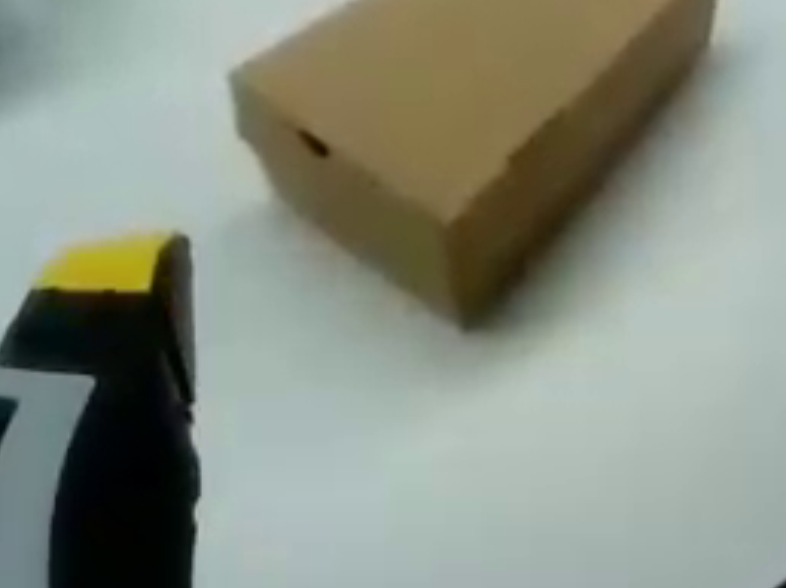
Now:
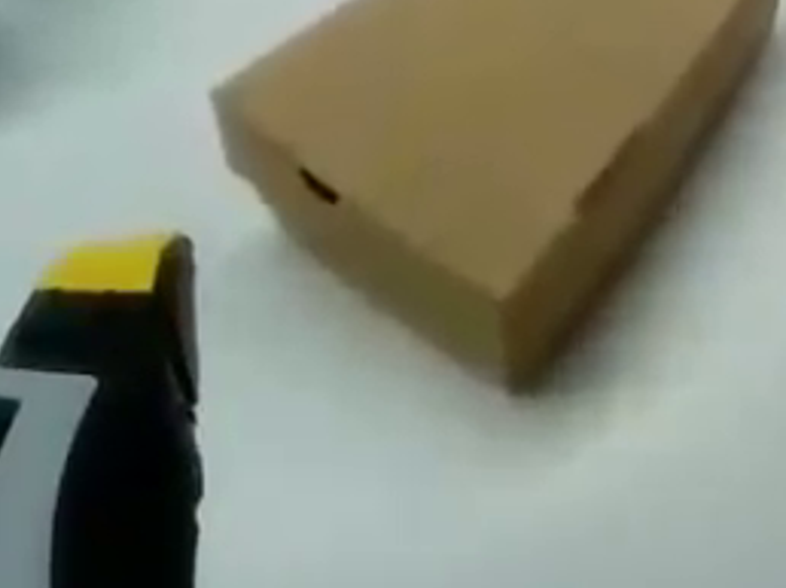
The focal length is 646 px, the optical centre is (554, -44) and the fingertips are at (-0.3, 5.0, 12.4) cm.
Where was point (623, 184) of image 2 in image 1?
[553, 152]
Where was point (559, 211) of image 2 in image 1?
[495, 164]
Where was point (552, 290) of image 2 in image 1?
[493, 228]
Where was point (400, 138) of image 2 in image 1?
[378, 110]
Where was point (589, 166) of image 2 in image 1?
[521, 133]
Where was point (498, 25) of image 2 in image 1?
[459, 30]
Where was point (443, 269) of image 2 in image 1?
[404, 200]
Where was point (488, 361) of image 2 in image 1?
[440, 292]
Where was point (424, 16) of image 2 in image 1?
[401, 21]
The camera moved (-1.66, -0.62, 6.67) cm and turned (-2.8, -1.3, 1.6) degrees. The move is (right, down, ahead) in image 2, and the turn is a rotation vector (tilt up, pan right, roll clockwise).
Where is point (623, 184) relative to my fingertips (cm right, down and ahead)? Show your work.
Same point in image 1: (553, 152)
Lens distortion: small
With the camera's turn undone = (553, 152) rotated by (2.8, 1.3, -1.6) degrees = (573, 118)
Disparity in y = 118 - 184 = -66 px
Pixels from centre = 118 - (-44) = 162 px
Depth = (focal length · move down - pixels from centre · move ahead) / disparity = (646 · (-0.62) - 162 · 6.67) / (-66) = (-400.52 - 1080.54) / (-66) = -1481.06 / (-66) = 22.4 cm
Right of the camera ≈ 2.5 cm
Down from the camera ≈ 8.3 cm
From the fingertips = (right, down, depth) - fingertips = (2.5, 8.3, 22.4) - (-0.3, 5.0, 12.4) = (2.8, 3.3, 10.0) cm
Between the fingers? no
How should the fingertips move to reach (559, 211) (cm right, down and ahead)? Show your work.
Same point in image 1: (495, 164)
Lens distortion: small
With the camera's turn undone = (495, 164) rotated by (2.8, 1.3, -1.6) degrees = (516, 131)
Disparity in y = 131 - 211 = -80 px
Pixels from centre = 131 - (-44) = 175 px
Depth = (focal length · move down - pixels from centre · move ahead) / disparity = (646 · (-0.62) - 175 · 6.67) / (-80) = (-400.52 - 1167.25) / (-80) = -1567.77 / (-80) = 19.6 cm
Right of the camera ≈ 0.1 cm
Down from the camera ≈ 8.2 cm
From the fingertips = (right, down, depth) - fingertips = (0.1, 8.2, 19.6) - (-0.3, 5.0, 12.4) = (0.4, 3.2, 7.2) cm
Between the fingers? no
